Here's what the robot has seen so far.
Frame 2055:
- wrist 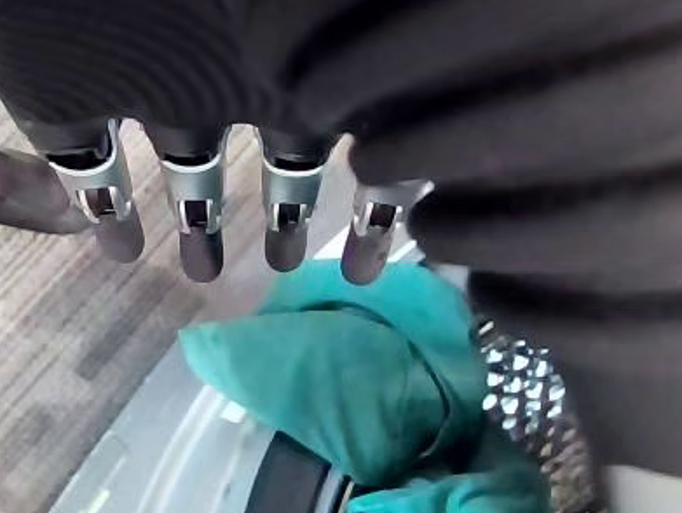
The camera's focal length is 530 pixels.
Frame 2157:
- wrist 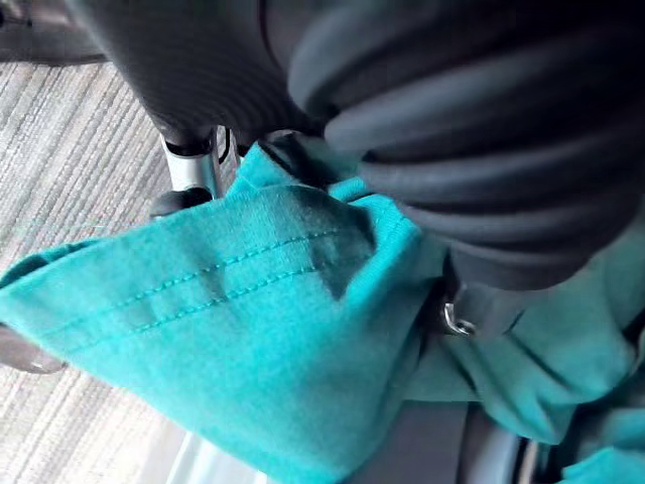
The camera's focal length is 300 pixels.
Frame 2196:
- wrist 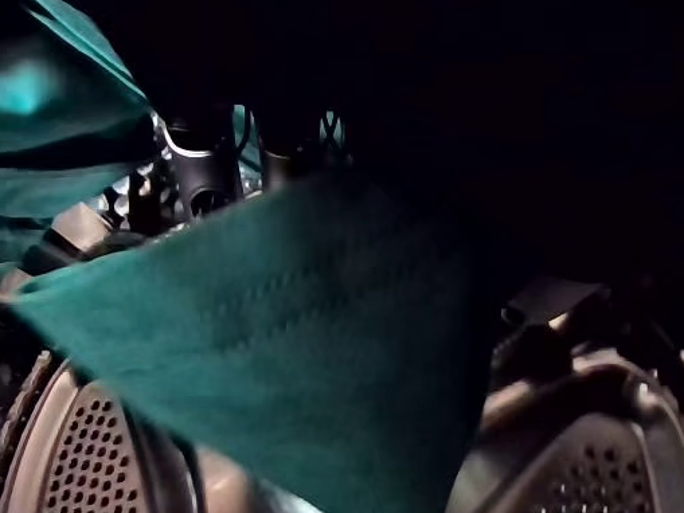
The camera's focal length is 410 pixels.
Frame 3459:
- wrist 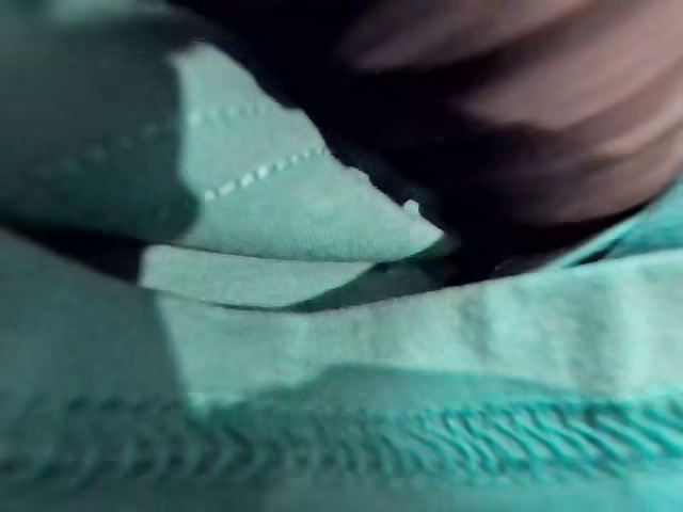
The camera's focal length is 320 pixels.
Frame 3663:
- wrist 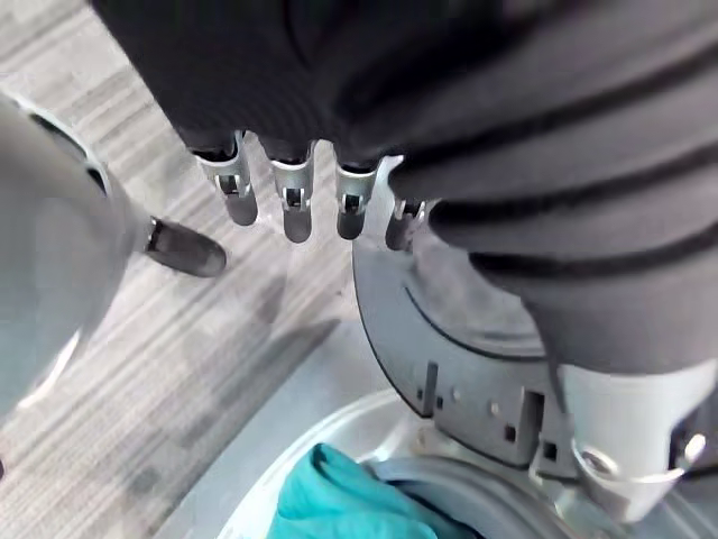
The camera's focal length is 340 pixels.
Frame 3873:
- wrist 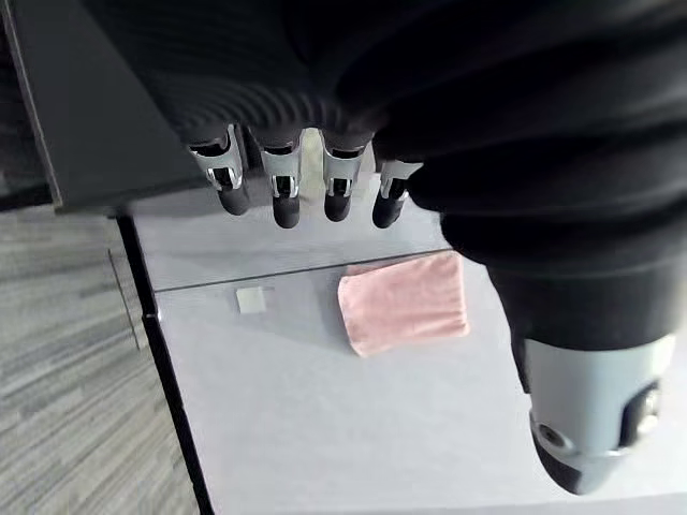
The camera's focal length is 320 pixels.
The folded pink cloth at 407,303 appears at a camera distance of 93 cm.
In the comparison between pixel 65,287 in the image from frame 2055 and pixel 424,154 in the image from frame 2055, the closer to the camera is pixel 424,154 in the image from frame 2055.
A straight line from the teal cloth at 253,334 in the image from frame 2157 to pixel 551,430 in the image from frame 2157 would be 10 cm long.
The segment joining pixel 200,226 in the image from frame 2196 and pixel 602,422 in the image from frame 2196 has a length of 11 cm.
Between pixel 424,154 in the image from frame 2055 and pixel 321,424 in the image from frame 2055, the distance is 19 cm.
